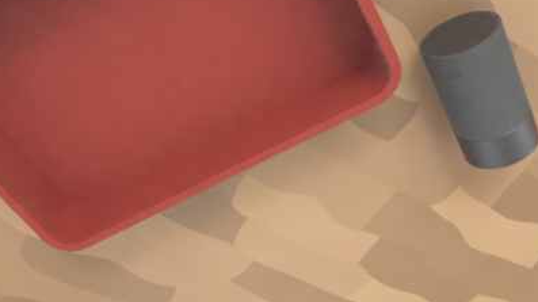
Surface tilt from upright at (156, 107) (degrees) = 90 degrees
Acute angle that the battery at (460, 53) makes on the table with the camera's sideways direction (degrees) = 62 degrees
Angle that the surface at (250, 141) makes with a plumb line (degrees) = 0 degrees
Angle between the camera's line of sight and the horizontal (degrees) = 59 degrees
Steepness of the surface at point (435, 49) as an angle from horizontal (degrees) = 90 degrees
